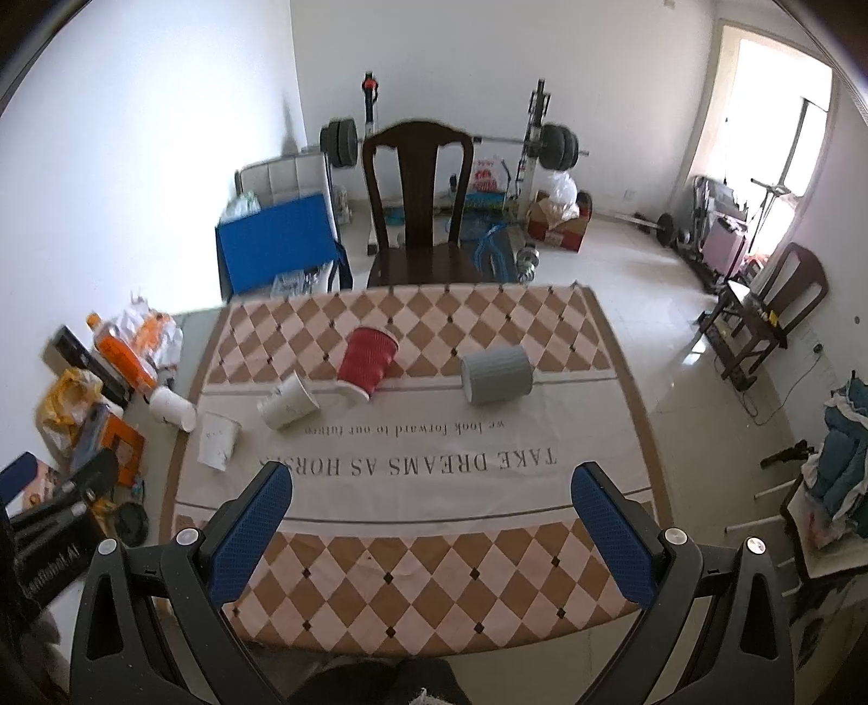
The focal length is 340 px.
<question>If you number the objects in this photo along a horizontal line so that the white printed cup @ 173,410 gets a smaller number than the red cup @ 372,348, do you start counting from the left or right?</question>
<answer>Left.</answer>
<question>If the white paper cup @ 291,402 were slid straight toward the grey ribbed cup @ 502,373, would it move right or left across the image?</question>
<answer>Right.</answer>
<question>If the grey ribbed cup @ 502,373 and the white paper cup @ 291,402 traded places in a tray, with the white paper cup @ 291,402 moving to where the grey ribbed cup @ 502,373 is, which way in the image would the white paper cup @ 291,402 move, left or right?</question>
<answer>Right.</answer>
